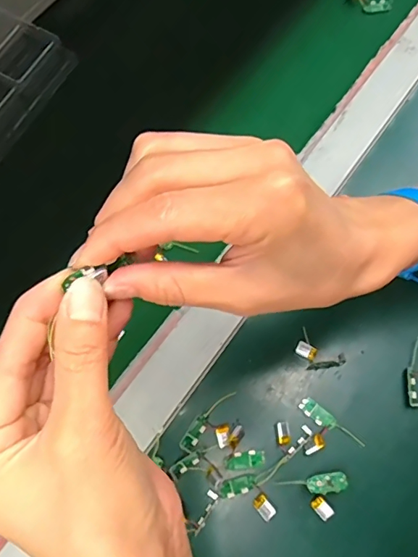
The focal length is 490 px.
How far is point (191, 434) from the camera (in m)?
0.347
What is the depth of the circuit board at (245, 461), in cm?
34.5
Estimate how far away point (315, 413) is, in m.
0.354
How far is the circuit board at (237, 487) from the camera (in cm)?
33.8
